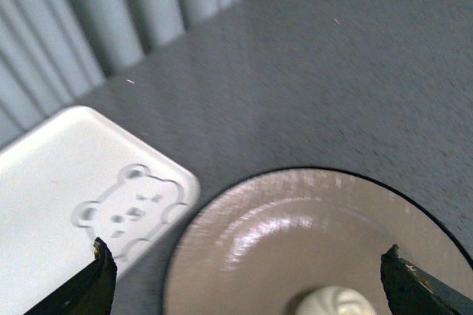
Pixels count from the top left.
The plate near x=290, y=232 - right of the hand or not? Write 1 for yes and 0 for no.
1
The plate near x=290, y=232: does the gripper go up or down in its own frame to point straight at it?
down
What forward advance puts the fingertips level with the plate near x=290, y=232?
roughly 14.7 centimetres
